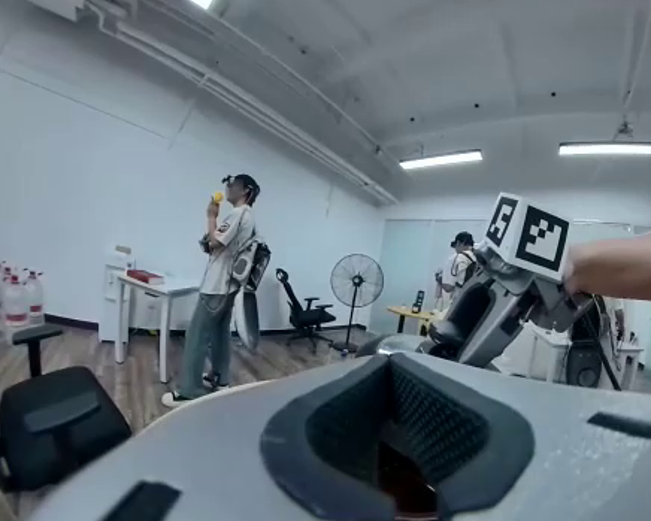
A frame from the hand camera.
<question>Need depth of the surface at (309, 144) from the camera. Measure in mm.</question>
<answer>2937 mm</answer>
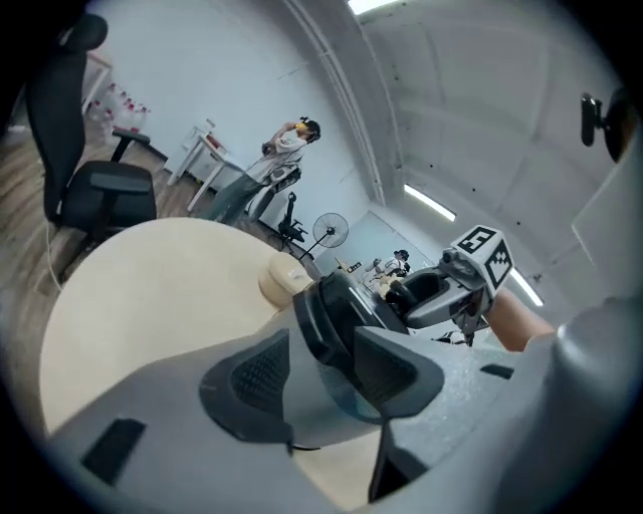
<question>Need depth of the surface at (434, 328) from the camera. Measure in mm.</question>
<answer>2792 mm</answer>
